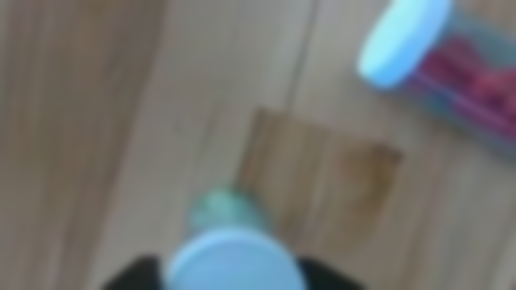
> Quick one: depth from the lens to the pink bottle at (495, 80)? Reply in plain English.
From the viewpoint of this photo, the pink bottle at (495, 80) is 147 millimeters away.
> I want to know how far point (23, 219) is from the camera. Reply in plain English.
The z-distance from the camera to point (23, 219) is 152 millimeters.
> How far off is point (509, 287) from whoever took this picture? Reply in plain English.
The z-distance from the camera to point (509, 287) is 171 millimeters.
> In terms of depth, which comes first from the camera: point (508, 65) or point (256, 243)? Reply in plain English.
Comparing how far point (508, 65) and point (256, 243) are from the camera, the nearer is point (256, 243).
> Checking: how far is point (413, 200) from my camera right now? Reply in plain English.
The range from the camera to point (413, 200) is 165 millimeters.
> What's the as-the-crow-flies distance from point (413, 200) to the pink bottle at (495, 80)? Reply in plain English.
Measured in 3D, the distance from point (413, 200) to the pink bottle at (495, 80) is 41 millimeters.
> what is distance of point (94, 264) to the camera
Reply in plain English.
Point (94, 264) has a depth from the camera of 156 millimeters.
